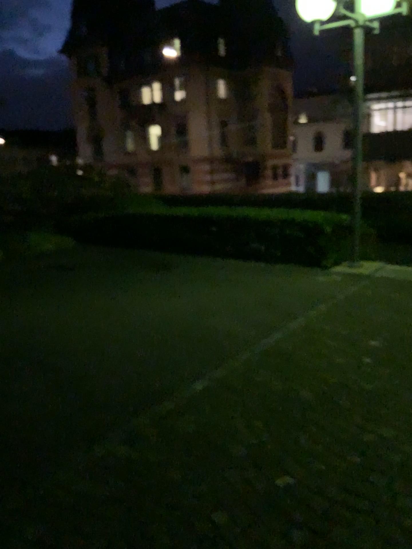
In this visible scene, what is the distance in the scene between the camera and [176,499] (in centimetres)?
214

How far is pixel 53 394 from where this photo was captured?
10.5 feet

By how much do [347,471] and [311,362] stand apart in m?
1.29

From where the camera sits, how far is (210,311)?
4.93 meters

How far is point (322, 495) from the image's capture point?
2.13m

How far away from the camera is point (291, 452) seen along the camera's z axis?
2.46m

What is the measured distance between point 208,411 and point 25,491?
1.11 m

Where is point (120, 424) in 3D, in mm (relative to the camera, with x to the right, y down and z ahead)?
(-510, 938, 2795)

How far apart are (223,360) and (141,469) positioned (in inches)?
55.3

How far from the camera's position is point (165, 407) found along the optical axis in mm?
2967

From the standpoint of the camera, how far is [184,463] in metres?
2.41

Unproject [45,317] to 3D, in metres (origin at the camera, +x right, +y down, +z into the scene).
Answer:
(-1.70, 0.52, 4.95)

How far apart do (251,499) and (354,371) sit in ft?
5.11

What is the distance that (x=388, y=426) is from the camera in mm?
2646

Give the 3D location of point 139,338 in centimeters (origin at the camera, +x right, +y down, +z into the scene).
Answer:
(-59, 64, 422)

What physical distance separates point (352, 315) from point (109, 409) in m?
2.66

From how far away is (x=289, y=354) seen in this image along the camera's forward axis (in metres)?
3.72
